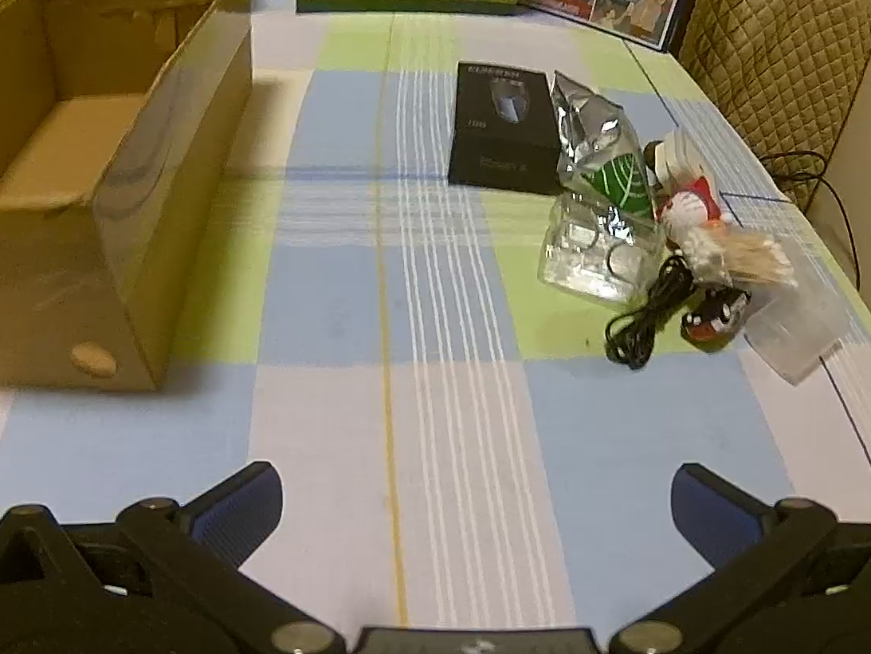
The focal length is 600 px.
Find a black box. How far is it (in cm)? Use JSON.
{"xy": [504, 117], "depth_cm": 42.8}
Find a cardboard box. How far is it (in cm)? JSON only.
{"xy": [31, 258], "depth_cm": 19.4}
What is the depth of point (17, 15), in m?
0.334
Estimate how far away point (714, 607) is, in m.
0.064
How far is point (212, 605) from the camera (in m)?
0.063
